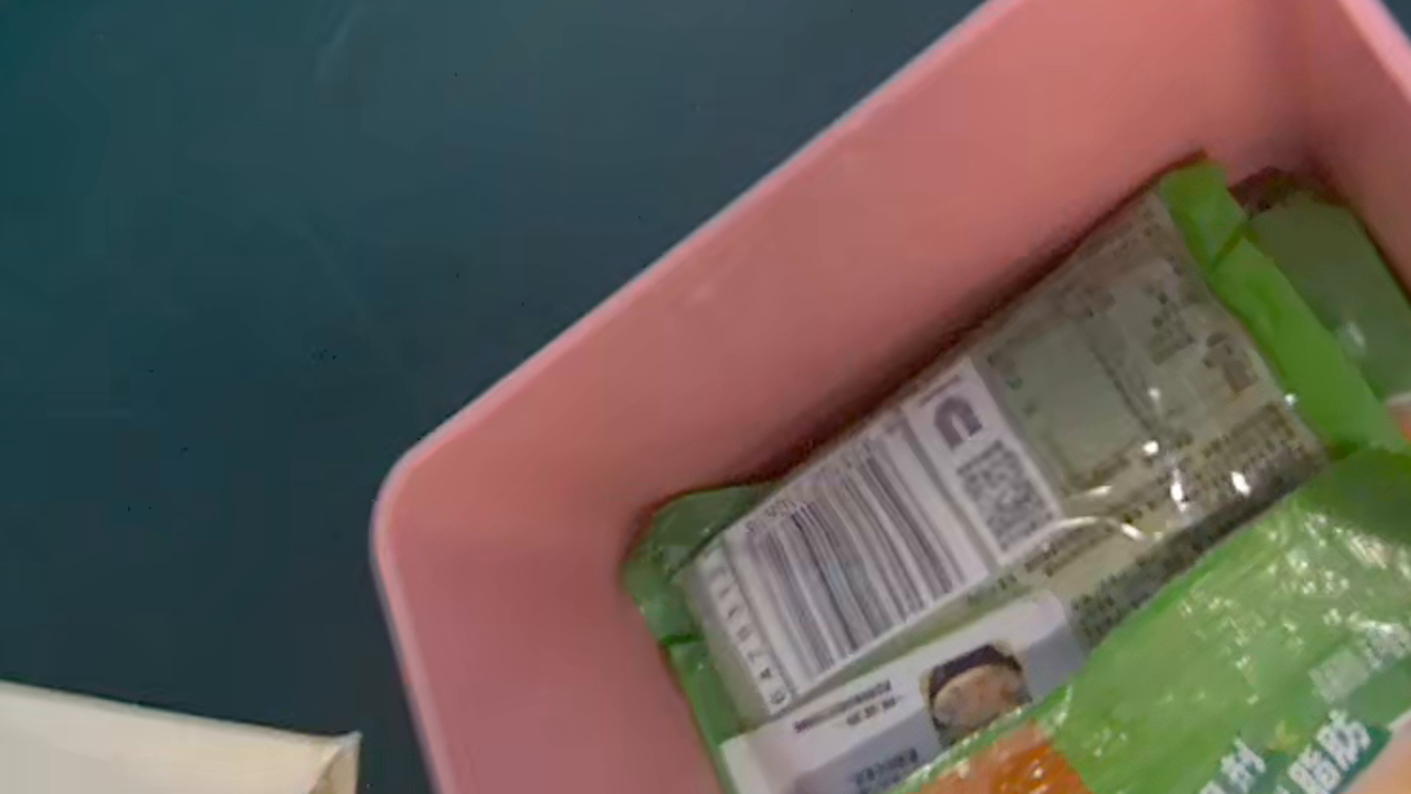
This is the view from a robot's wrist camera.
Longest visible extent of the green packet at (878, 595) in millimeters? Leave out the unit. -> 121
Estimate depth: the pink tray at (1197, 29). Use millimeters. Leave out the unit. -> 189
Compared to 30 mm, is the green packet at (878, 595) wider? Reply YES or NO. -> YES
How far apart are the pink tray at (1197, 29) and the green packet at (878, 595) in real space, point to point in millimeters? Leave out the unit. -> 97
